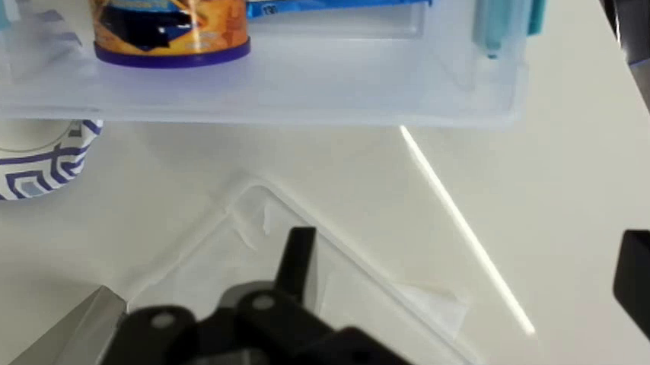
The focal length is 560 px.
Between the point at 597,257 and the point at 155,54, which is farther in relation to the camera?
the point at 597,257

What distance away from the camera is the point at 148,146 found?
1.360 ft

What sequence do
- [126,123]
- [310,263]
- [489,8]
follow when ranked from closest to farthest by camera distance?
[310,263], [489,8], [126,123]

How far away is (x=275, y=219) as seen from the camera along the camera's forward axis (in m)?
0.439

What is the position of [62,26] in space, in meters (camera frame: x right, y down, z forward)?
(-0.151, -0.090, 0.335)

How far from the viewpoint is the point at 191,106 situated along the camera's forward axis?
28.3cm

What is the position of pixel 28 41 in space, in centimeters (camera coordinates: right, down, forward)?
(-15.1, -7.2, 29.7)

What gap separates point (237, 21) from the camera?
311mm

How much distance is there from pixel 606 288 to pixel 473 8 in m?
0.304

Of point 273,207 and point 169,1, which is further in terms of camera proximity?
point 273,207

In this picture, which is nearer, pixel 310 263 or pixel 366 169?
pixel 310 263

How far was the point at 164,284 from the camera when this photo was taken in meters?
0.464

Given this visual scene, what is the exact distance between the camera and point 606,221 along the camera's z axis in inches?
17.20

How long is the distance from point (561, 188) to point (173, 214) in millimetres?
301

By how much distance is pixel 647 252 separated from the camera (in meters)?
0.137

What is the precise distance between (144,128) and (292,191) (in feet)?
0.379

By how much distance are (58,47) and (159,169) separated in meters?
0.122

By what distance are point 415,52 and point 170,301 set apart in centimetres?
28.3

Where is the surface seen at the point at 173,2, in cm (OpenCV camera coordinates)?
(-7.4, -8.9, 28.3)

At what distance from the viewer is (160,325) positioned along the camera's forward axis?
106 mm

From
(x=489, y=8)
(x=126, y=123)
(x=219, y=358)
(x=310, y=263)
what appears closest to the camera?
(x=219, y=358)

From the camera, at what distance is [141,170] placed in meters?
0.423

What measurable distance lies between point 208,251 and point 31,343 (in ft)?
0.588
